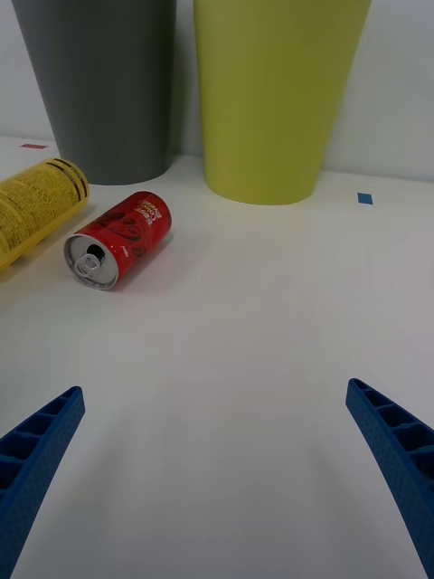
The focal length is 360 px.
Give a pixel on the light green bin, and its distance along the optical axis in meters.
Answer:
(271, 90), 0.370 meters

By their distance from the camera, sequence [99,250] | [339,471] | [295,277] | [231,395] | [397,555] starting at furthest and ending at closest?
[295,277] > [99,250] > [231,395] > [339,471] > [397,555]

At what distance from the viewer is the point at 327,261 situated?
360 mm

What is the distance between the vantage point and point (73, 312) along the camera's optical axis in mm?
284

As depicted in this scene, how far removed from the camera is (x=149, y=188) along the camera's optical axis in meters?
0.497

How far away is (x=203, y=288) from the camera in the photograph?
31.7 centimetres

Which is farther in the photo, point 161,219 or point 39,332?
point 161,219

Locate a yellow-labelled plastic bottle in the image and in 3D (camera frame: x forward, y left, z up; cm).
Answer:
(36,209), at (32.9, 16.7, 7.6)

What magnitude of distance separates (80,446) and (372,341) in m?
0.214

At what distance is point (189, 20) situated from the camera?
487 millimetres

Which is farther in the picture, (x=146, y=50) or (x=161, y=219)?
(x=146, y=50)

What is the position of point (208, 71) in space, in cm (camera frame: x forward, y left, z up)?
(39.5, 0.8, 24.5)

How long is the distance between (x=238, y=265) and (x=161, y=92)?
279mm

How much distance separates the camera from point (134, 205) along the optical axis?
0.324 meters

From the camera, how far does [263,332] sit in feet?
0.899

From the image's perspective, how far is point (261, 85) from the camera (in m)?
0.368

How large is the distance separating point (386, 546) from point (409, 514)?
0.086 metres

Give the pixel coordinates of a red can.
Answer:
(118, 237)

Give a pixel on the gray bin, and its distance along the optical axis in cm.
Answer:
(100, 85), 40.9 cm

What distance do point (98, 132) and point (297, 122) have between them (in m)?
0.246

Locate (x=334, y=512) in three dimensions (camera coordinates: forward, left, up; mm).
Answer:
(174, -59, -110)
